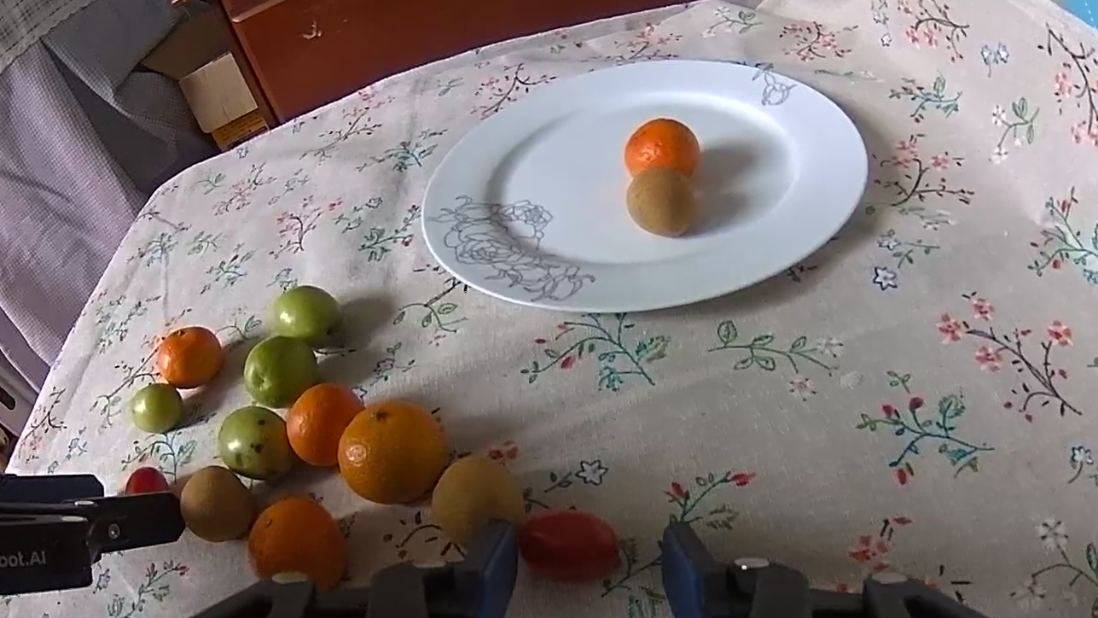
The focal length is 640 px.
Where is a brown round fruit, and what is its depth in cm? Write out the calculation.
Position in the image: (663, 206)
Endpoints: (626, 194), (696, 208)
Apparent size = sqrt((696 - 626)^2 + (208 - 194)^2) = 71 px
Actual size: about 2.8 cm
Distance from the camera = focal length * actual size / apparent size = 640 * 2.8 / 71 = 25.2 cm
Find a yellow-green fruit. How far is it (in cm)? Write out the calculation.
Position in the image: (473, 492)
Endpoints: (432, 514), (515, 481)
Apparent size = sqrt((515 - 432)^2 + (514 - 481)^2) = 89 px
Actual size: about 2.6 cm
Distance from the camera = focal length * actual size / apparent size = 640 * 2.6 / 89 = 18.7 cm
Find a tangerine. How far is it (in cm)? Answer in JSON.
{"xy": [317, 418], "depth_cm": 20.2}
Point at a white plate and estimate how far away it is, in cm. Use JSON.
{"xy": [525, 214], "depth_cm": 28.1}
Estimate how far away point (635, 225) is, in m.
0.26
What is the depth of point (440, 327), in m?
0.25
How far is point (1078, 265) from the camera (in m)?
0.20
